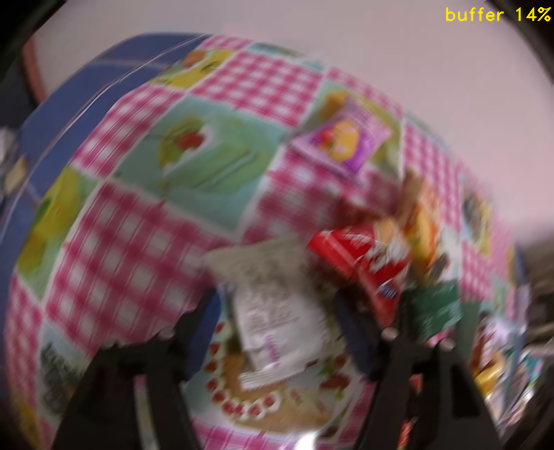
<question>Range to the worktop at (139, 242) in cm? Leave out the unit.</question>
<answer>12.0</answer>
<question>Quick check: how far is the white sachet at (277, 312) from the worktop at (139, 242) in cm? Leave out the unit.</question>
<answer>9.9</answer>
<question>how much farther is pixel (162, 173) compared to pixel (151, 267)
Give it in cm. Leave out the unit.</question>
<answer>2.0</answer>
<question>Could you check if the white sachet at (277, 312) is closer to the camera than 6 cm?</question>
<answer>No.</answer>
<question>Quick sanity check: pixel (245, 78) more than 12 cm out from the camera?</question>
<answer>Yes.</answer>
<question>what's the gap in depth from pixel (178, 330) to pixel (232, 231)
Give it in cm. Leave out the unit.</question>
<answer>6.4</answer>
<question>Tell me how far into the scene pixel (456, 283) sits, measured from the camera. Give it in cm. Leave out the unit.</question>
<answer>14.1</answer>
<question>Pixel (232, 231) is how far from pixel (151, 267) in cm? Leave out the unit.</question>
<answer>5.9</answer>
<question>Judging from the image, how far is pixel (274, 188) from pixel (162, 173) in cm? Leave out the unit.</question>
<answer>8.6</answer>
